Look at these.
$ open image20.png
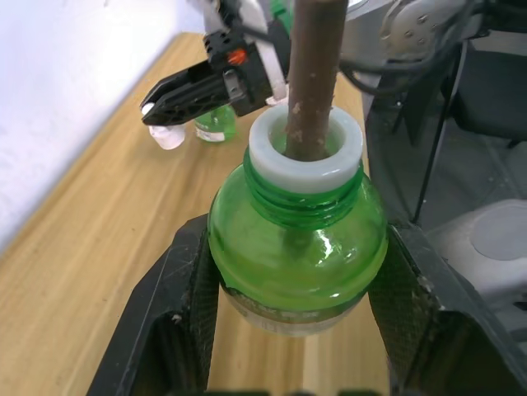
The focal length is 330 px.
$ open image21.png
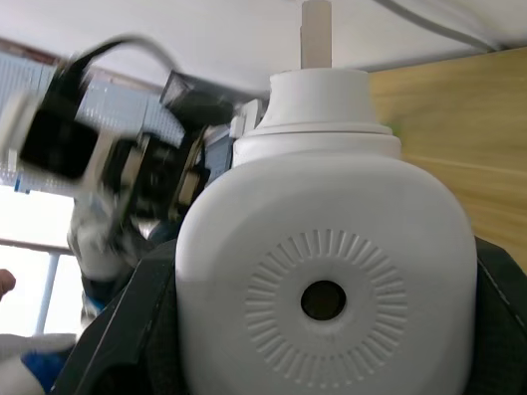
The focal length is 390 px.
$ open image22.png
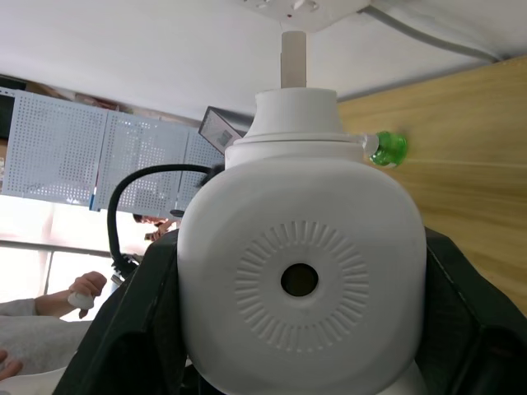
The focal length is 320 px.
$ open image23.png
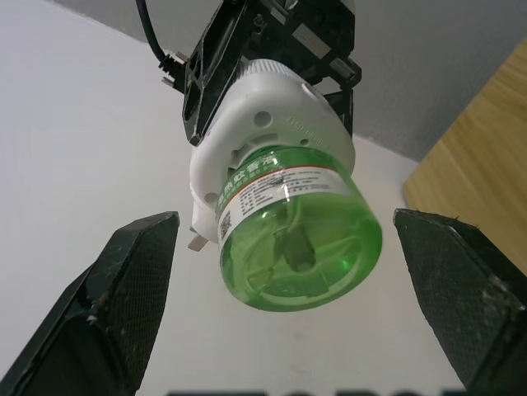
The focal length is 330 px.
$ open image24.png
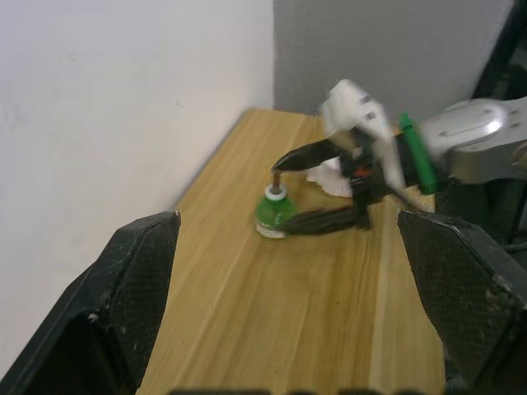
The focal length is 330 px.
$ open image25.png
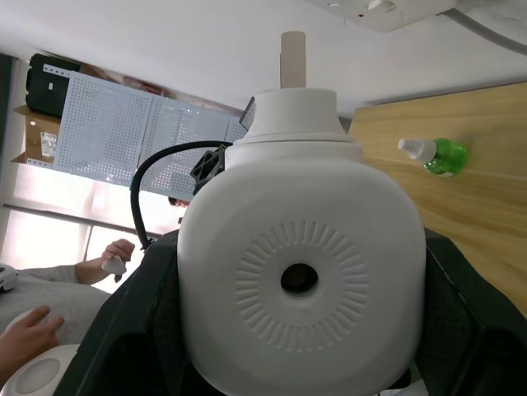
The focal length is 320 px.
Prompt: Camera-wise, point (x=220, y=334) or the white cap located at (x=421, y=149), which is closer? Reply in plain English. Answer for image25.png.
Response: That's point (x=220, y=334).

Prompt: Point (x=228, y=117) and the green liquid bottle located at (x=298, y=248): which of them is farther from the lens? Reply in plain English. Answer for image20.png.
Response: Point (x=228, y=117) is more distant.

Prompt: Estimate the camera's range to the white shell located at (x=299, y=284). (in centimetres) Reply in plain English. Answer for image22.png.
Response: Looks like 7.4 cm.

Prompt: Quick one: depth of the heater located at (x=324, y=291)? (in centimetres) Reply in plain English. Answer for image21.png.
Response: The heater located at (x=324, y=291) sits about 7.3 cm away.

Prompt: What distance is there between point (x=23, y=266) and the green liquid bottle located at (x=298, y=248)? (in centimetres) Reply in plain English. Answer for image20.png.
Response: About 27.5 cm.

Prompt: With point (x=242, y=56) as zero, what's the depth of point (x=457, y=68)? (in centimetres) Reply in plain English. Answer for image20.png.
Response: Around 61.8 cm deeper.

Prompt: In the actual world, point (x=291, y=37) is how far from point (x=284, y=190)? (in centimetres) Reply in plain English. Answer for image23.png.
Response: Looks like 9.5 cm.

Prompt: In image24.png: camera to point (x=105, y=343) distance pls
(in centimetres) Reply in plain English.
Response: The depth is 6.1 cm.

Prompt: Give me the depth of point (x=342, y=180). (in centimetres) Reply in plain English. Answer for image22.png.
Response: 6.9 cm, roughly.

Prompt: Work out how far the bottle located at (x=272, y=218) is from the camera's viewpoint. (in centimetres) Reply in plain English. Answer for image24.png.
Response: It's 33.5 cm away.

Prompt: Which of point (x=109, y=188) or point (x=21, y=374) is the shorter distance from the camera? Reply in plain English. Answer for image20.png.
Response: Pretty sure it's point (x=21, y=374).

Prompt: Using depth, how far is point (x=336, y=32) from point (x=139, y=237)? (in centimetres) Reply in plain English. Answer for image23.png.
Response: About 13.4 cm, straight-line.

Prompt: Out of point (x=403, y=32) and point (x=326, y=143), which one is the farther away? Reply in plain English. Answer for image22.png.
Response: The farther one is point (x=403, y=32).

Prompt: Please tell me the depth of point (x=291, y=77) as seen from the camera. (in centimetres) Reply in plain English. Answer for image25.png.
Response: It's about 9.0 cm away.

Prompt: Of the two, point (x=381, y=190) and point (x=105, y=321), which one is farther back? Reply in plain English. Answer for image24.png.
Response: Point (x=381, y=190), by depth.

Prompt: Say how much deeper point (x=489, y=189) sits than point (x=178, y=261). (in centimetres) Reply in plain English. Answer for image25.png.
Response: Point (x=489, y=189) is farther by 29.5 cm.

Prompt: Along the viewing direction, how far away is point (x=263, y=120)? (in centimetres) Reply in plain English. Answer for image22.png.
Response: About 7.9 cm.

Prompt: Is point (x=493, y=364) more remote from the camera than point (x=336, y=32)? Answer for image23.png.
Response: No.

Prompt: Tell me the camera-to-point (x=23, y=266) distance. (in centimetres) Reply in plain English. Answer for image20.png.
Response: Approximately 25.3 cm.

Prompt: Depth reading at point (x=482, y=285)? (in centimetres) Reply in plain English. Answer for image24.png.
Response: I'd say 6.5 cm.

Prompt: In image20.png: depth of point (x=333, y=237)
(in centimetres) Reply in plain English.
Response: 6.4 cm or so.

